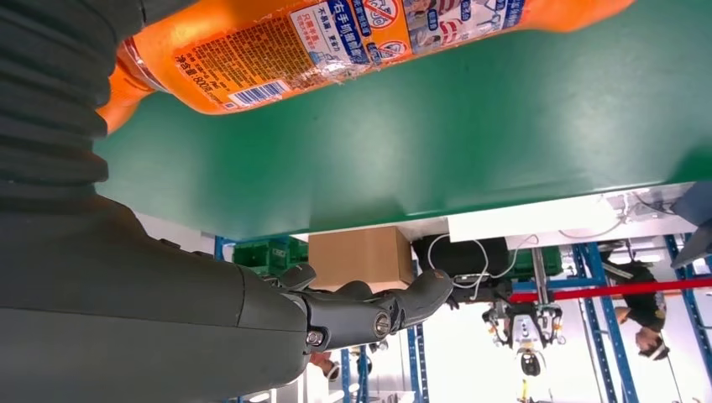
> Work out how far point (314,78) is from point (205,65). Answer in cm. Answer in JSON.
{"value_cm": 5.2}
> Estimate the camera's range to point (368,62). Answer in cm. Answer in JSON.
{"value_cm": 17.5}
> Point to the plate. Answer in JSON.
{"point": null}
> Find the labelled orange bottle and give the pixel. Answer in JSON.
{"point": [336, 38]}
